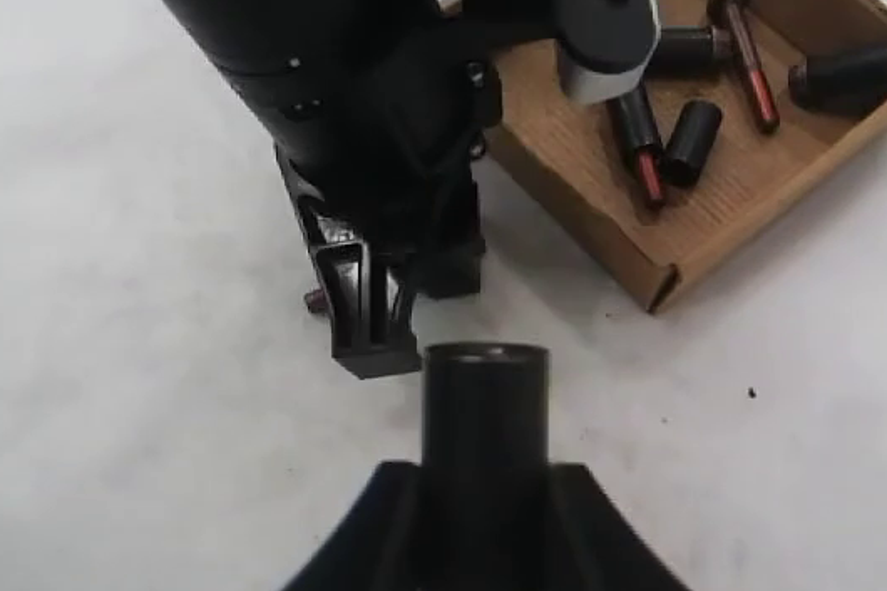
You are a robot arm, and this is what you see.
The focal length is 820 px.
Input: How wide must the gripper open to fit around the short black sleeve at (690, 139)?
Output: 1.7 centimetres
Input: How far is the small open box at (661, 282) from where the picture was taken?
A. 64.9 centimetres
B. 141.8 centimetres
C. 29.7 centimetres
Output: C
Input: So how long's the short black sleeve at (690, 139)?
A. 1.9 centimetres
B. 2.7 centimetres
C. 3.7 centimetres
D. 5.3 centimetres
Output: C
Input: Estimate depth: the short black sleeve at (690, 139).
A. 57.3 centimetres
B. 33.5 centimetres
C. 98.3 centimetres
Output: B
